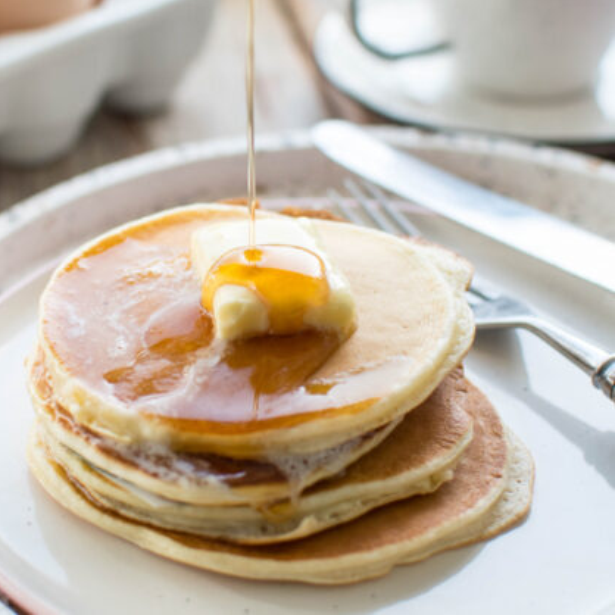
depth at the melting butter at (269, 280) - 336 mm
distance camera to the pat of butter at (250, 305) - 331 mm
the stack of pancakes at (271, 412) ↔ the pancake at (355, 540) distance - 33 mm
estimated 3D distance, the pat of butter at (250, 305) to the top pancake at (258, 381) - 17 mm
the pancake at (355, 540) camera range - 323 mm
